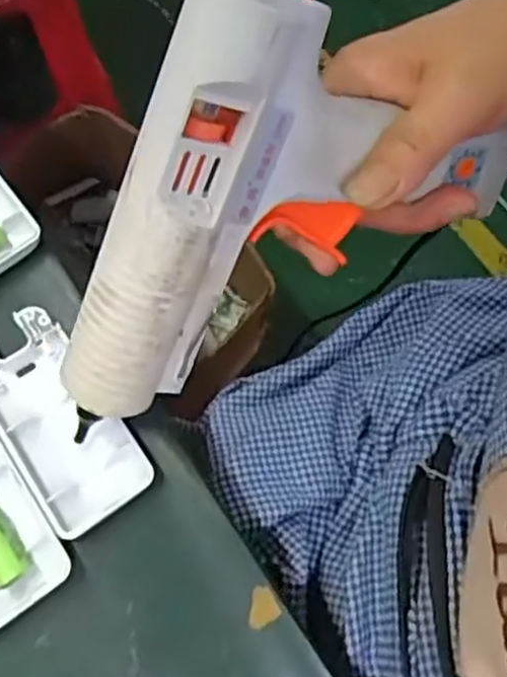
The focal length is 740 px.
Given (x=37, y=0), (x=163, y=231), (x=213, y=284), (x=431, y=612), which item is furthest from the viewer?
(x=37, y=0)

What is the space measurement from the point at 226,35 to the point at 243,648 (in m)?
0.23

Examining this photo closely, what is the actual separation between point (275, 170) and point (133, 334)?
8.0 centimetres

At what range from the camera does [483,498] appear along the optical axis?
30.6 centimetres

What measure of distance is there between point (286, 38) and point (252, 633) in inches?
9.07

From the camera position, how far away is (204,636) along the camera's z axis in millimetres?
313

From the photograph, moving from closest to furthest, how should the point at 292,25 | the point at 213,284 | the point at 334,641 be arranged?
1. the point at 292,25
2. the point at 213,284
3. the point at 334,641

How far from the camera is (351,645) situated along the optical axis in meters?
0.38

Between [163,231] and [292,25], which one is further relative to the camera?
[163,231]

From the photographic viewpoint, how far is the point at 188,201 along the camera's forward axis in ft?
0.84

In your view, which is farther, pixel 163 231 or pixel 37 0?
pixel 37 0

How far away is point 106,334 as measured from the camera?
27.4cm

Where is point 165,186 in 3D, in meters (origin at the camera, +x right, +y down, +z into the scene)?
(-0.030, -0.053, 0.247)

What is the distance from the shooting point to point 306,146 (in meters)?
0.26

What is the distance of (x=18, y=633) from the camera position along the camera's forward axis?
0.993ft

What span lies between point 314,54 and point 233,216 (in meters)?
0.07

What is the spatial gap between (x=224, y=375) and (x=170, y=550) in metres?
0.69

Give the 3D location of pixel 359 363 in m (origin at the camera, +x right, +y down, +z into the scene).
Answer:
(0.064, 0.013, 0.468)

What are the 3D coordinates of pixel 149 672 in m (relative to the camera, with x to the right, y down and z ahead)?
(-0.042, 0.129, 0.308)

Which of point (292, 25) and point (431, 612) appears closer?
point (292, 25)

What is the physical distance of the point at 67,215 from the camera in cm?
98.0

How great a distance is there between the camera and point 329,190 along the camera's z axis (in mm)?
285

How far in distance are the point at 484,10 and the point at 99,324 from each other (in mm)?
197
